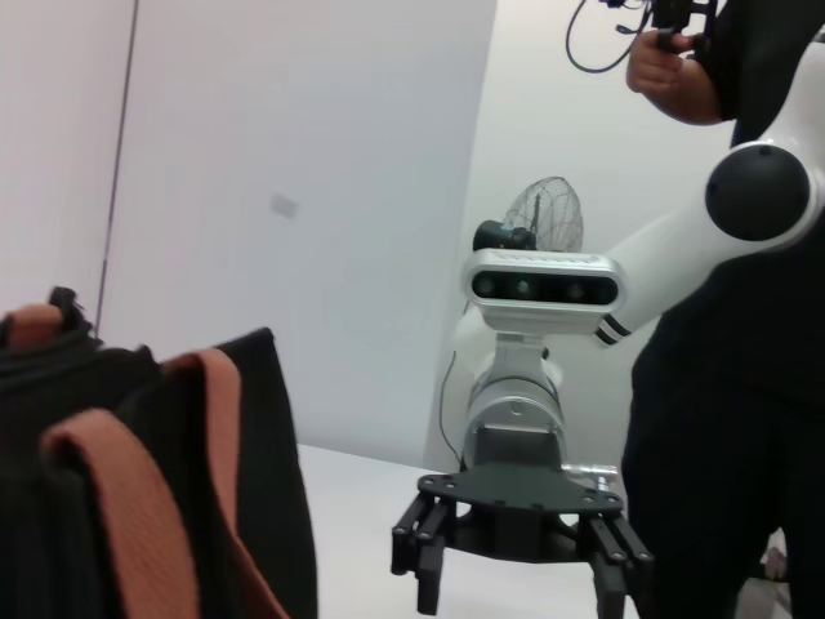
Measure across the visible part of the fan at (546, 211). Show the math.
Actual size ≈ 23.7 cm
Opposite edges: (522, 194), (582, 237)
Apparent size = sqrt((582 - 522)^2 + (237 - 194)^2) = 74 px
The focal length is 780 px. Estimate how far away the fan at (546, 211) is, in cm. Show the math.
Depth = focal length * actual size / apparent size = 780 * 23.7 / 74 = 249.8 cm
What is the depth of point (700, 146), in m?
2.471
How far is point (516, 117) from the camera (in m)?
2.531
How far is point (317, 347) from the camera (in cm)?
88.6
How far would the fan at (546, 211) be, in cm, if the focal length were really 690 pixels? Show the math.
Depth = focal length * actual size / apparent size = 690 * 23.7 / 74 = 221.0 cm
